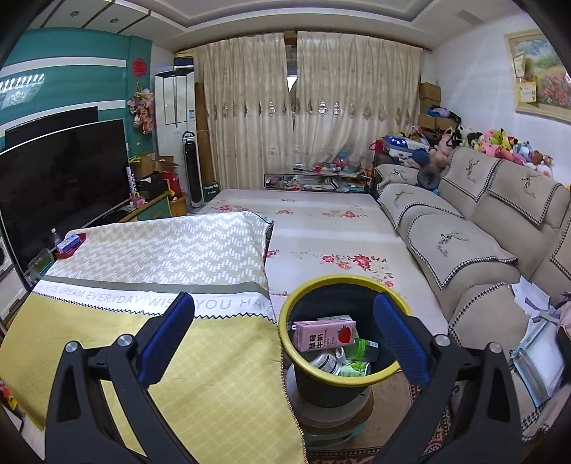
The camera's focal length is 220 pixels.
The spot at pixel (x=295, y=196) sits 7.8 ft from the camera.
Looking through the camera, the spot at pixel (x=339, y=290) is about 1.4 ft away.
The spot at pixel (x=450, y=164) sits 5.2 ft from the camera.
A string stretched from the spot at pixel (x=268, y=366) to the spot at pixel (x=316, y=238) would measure 4.4 ft.
